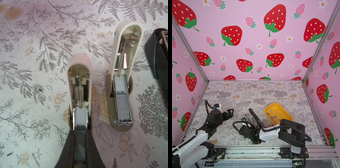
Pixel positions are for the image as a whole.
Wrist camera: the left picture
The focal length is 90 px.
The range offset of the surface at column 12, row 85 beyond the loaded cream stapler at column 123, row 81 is 0.9 in.
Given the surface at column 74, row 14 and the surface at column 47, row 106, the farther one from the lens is the surface at column 74, row 14.
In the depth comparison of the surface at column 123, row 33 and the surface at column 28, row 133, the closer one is the surface at column 123, row 33.
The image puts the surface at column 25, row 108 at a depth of 5.1 in.
